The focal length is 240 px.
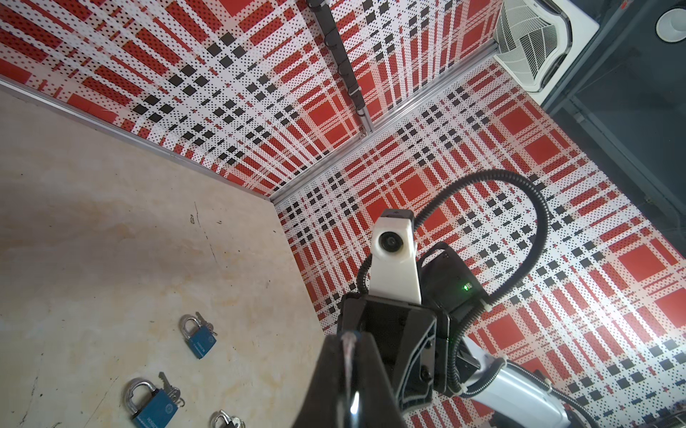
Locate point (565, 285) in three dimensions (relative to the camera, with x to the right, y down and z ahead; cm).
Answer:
(59.5, 18.8, 66.0)

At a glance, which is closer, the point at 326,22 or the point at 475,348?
the point at 475,348

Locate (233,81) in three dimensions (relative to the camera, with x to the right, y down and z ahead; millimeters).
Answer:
(-257, -271, 538)

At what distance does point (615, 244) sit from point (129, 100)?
1193 millimetres

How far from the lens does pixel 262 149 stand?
2.469ft

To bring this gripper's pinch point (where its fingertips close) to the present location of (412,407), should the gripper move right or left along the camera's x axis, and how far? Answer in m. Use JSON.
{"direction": "right", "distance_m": 0.050}

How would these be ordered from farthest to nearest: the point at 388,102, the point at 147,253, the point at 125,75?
the point at 388,102
the point at 125,75
the point at 147,253

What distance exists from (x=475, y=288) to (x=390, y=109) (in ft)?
2.405

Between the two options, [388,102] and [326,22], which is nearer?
[326,22]

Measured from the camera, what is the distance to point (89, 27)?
0.371 m

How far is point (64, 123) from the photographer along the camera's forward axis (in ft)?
1.266

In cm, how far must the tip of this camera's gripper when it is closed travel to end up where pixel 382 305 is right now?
13.1

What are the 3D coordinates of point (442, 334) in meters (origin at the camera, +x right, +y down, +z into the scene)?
(0.082, 0.099, 0.210)

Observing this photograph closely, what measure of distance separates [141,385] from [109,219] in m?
0.231

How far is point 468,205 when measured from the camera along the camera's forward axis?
2.528ft

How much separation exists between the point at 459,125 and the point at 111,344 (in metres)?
0.959

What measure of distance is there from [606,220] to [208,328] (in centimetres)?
98.9

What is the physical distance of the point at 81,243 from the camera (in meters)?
0.325

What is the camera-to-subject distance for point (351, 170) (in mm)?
913

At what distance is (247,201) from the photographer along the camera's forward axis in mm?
755

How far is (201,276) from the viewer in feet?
1.531

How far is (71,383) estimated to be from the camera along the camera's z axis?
10.07 inches

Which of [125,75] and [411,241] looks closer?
[411,241]

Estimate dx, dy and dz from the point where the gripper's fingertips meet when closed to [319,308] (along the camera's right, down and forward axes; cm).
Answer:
(-10.1, 27.1, 76.0)

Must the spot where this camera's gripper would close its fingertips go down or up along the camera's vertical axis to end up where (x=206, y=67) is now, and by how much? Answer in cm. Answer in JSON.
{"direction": "up", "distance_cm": 32.4}

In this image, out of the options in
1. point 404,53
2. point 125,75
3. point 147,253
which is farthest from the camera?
point 404,53

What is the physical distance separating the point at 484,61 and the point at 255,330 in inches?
41.05
